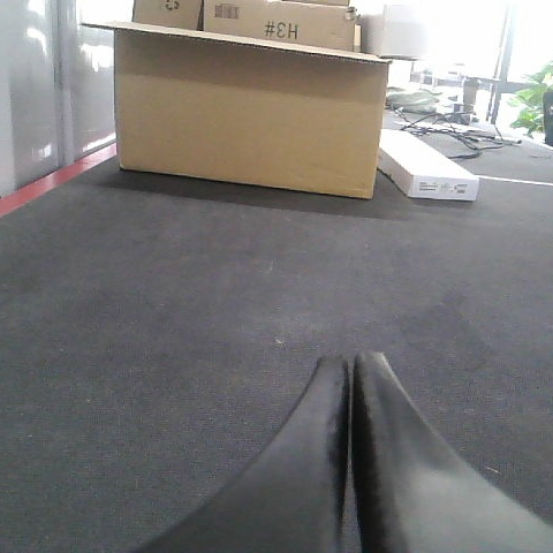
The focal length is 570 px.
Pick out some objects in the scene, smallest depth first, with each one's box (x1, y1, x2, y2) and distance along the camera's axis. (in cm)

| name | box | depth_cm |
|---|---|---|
| brown cardboard box | [204, 0, 356, 51] | 94.6 |
| brown cardboard box | [90, 23, 388, 198] | 95.7 |
| long white box | [378, 129, 479, 200] | 109.8 |

